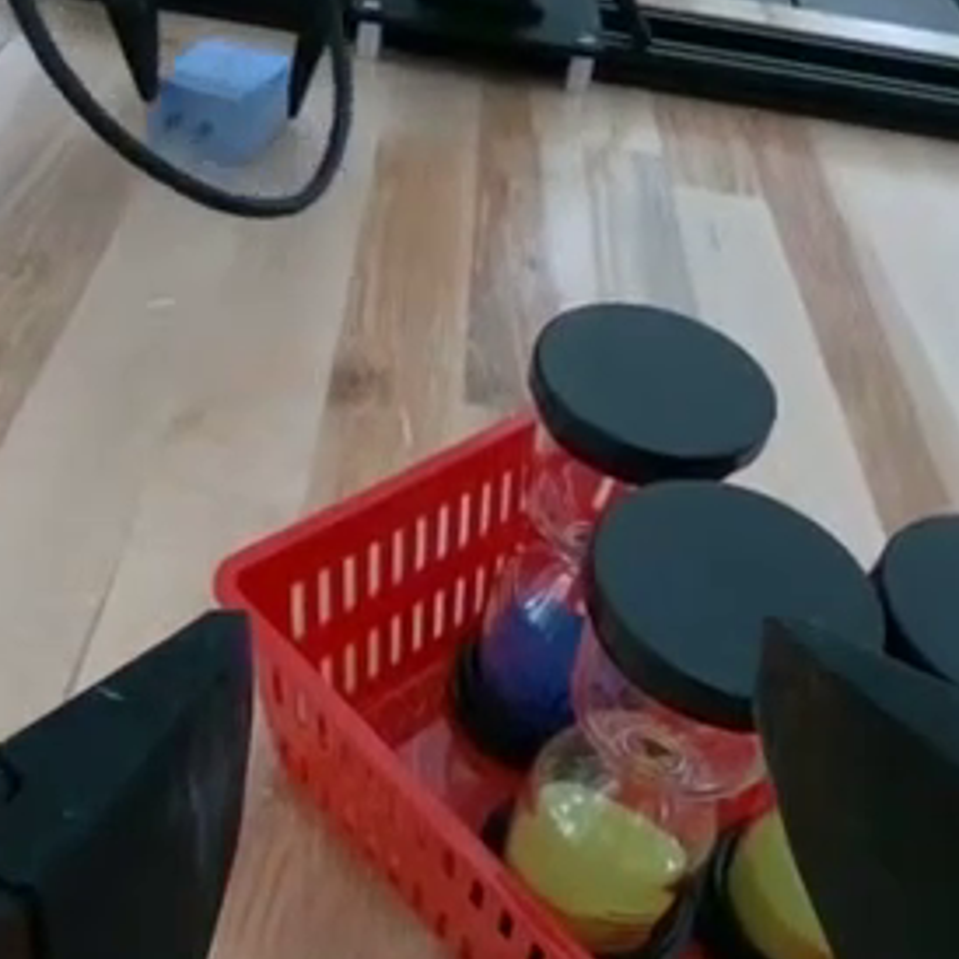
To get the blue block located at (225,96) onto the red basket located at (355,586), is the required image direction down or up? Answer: down
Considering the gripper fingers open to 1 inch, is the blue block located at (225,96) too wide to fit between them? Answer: yes
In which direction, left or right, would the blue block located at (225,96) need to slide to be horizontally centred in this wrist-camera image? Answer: right
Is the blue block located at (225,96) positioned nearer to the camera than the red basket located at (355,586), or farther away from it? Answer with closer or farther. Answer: farther
